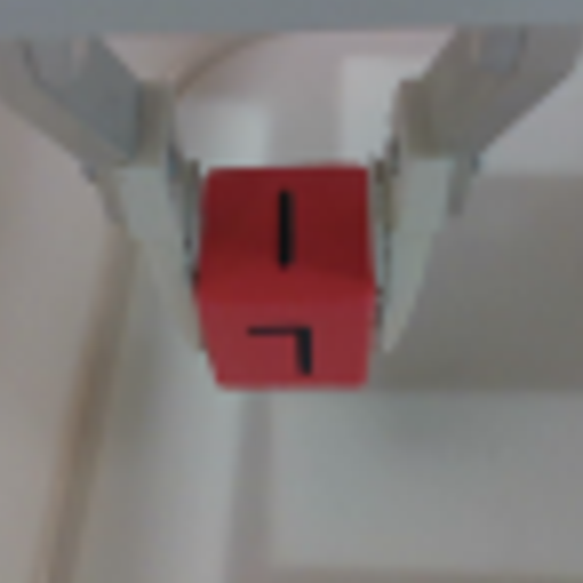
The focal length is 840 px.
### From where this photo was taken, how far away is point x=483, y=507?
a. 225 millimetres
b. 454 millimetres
a.

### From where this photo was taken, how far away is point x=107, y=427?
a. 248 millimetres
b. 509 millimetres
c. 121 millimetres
a.

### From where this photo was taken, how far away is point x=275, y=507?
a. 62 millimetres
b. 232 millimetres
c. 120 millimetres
b.

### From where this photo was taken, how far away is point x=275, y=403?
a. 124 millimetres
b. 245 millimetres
b.

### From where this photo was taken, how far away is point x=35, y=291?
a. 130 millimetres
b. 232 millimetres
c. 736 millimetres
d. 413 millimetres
b.

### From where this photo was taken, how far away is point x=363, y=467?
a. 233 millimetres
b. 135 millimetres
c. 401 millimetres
a.

